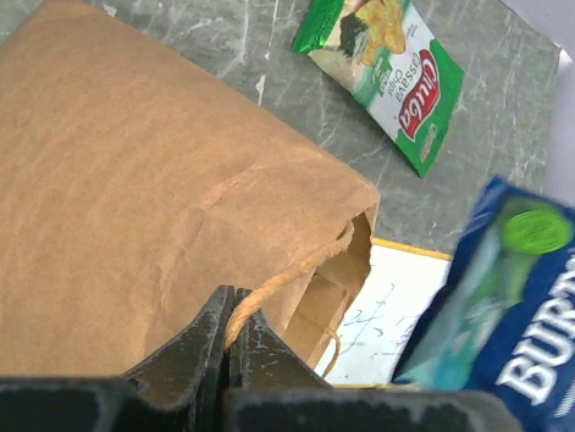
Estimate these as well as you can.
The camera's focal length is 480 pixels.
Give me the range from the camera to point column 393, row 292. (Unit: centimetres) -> 52.2 cm
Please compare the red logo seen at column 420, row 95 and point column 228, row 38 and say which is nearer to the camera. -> point column 228, row 38
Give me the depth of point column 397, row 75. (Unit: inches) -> 25.7 in
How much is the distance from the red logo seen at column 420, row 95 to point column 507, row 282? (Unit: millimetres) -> 499 mm
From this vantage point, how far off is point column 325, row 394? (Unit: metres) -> 0.034 m
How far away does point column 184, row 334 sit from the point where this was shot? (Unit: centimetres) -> 10.1 cm
